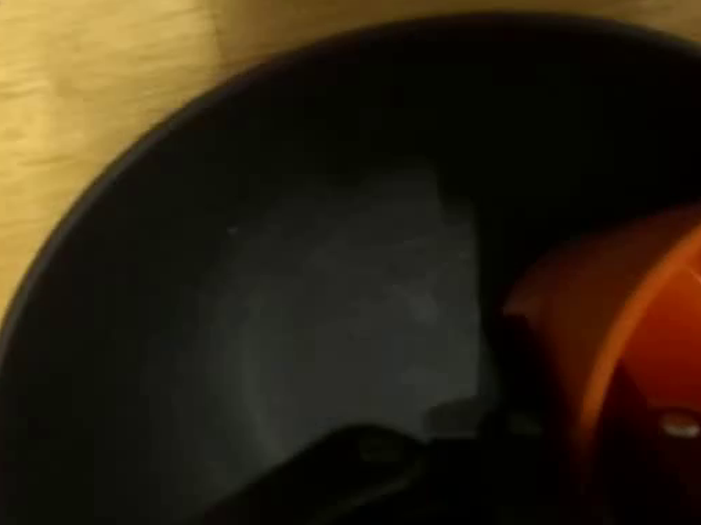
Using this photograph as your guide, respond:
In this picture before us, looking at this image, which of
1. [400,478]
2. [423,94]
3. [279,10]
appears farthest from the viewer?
[279,10]

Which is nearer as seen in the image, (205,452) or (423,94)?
(423,94)

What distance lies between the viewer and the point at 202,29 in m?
0.21

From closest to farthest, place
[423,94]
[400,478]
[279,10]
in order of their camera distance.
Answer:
[400,478], [423,94], [279,10]

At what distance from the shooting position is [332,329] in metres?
0.22

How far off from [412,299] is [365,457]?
0.10 m

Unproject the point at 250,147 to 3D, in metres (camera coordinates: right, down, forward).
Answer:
(-0.018, -0.021, 0.186)

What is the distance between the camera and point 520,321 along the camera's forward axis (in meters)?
0.16

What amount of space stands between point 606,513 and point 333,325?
12.0 centimetres

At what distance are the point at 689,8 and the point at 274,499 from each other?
0.15 meters

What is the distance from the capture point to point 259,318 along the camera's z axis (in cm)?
21.5

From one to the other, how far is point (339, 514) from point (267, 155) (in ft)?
0.31

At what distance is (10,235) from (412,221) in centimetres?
8.9

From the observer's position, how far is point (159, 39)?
21.0cm

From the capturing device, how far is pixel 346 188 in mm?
200

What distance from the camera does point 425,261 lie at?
0.697 ft

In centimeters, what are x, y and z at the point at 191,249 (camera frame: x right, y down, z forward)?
(-3.0, -0.2, 19.5)

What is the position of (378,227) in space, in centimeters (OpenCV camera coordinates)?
(0.6, -0.7, 20.7)

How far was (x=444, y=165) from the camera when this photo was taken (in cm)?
19.8

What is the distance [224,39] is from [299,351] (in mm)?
68

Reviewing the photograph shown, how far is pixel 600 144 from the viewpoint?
0.633 feet

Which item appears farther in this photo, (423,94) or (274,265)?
(274,265)
